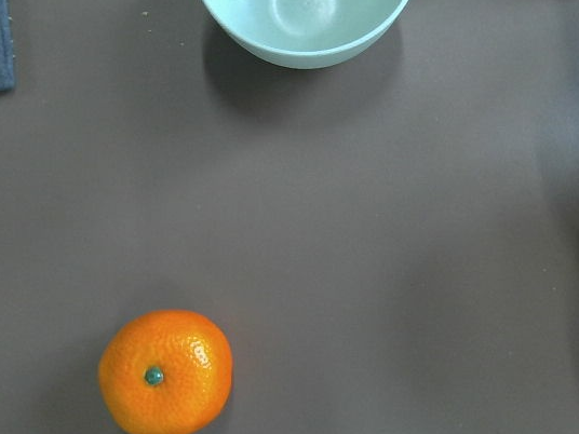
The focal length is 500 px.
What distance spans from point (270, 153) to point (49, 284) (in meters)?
0.168

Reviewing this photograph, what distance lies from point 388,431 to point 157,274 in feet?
0.574

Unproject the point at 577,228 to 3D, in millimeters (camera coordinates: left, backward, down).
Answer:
(-185, -314, 7)

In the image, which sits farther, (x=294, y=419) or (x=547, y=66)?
(x=547, y=66)

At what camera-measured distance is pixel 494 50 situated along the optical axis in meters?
0.337

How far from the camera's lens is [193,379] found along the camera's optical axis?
263 millimetres

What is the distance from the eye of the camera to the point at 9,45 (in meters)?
0.356

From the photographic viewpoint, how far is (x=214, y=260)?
326 mm

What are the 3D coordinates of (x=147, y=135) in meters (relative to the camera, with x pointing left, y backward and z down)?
(0.096, -0.343, -0.055)

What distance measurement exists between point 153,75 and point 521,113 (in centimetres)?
25.1

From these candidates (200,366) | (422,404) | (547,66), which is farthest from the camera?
(547,66)

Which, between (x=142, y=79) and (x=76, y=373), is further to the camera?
(x=142, y=79)

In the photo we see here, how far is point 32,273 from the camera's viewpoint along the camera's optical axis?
0.332m

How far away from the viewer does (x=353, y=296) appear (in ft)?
1.040

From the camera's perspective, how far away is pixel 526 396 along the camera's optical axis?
0.300 meters

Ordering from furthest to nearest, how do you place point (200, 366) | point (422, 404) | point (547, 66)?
point (547, 66) > point (422, 404) > point (200, 366)

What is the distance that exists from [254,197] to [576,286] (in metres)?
0.213

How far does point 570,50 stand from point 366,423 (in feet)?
0.927

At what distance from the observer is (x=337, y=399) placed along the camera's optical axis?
1.008 feet

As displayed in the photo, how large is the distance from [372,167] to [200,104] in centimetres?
12.5

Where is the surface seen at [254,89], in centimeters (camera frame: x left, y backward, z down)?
(2.4, -34.4, -8.8)

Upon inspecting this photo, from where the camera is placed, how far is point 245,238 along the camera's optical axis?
0.327 metres
